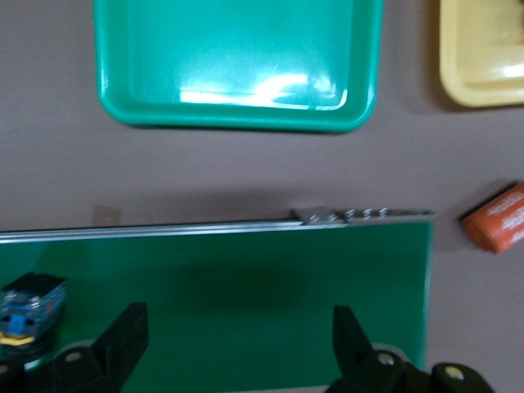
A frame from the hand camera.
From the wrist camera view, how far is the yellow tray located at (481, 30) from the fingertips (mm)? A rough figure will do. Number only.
346
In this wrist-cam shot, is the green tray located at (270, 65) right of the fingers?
Yes
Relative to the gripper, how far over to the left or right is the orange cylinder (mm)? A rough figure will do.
right 239
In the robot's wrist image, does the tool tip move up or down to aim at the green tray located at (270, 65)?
up
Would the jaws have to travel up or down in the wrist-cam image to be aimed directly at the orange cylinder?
up
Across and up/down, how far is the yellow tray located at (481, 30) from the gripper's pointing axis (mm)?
right 224; up 205
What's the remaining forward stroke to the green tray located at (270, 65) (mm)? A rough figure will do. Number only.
163
